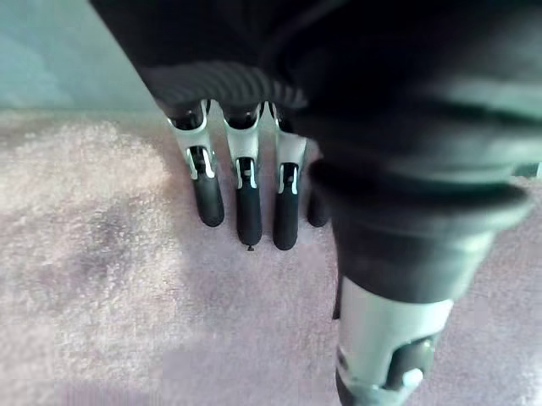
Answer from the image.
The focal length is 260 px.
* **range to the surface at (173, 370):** 13.9 cm
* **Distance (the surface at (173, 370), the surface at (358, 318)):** 11.1 cm
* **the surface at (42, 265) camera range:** 13.5 cm
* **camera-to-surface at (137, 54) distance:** 6.8 cm
